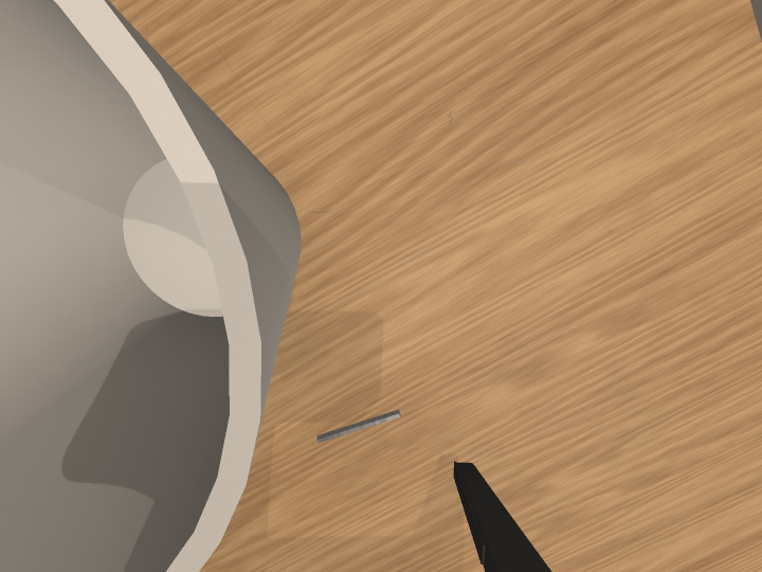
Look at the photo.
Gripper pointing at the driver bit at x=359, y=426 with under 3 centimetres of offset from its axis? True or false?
True
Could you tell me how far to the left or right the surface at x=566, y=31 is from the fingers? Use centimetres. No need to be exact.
8 centimetres right
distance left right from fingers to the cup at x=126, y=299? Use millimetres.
69 millimetres left
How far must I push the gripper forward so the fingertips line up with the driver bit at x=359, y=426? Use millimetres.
10 millimetres
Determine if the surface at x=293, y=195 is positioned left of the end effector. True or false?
True
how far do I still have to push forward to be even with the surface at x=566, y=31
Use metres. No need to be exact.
0.01 metres
